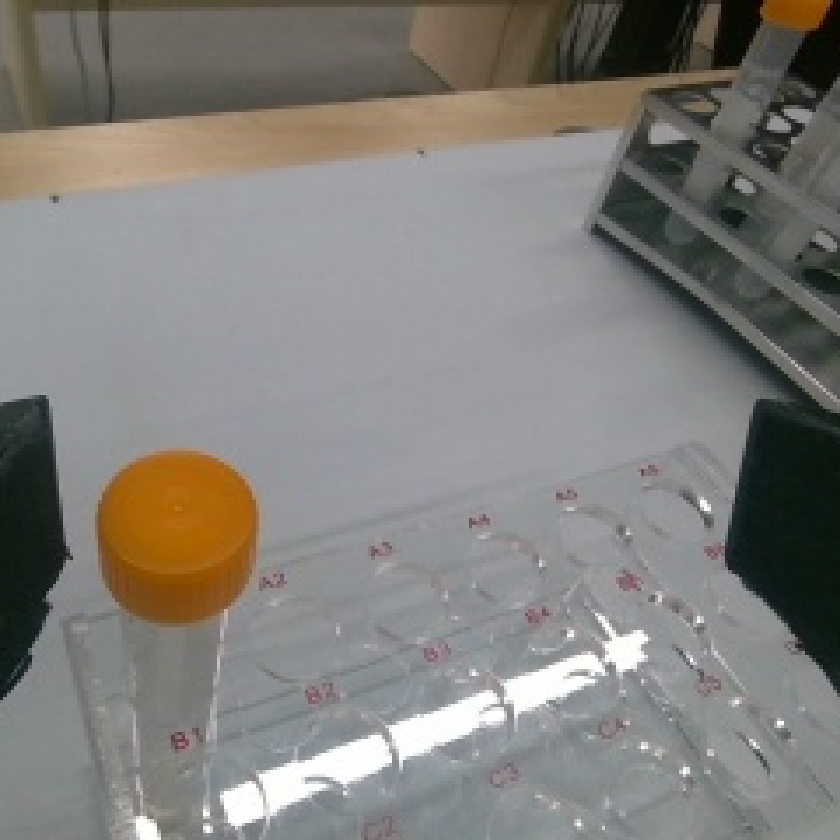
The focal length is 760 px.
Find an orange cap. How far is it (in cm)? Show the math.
Pixel: (176, 512)
Edges: (176, 453), (176, 621)
Apparent size = 621 − 453 = 168 px
Physical size ≈ 2.2 cm
Distance from the camera = focal length × physical size / apparent size = 760 × 2.2 / 168 = 10.0 cm
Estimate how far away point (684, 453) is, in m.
0.19
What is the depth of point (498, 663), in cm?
14.5
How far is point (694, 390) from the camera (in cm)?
31.5
